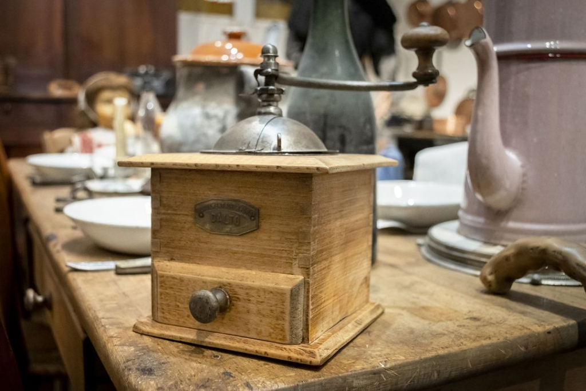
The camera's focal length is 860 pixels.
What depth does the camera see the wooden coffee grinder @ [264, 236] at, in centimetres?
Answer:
65.9 cm
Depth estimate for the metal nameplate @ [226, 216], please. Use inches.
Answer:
26.3 in
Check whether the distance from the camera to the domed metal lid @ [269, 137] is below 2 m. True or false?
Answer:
true
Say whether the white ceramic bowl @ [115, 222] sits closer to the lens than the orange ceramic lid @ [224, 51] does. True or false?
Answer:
true
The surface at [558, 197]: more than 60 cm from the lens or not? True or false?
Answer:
true
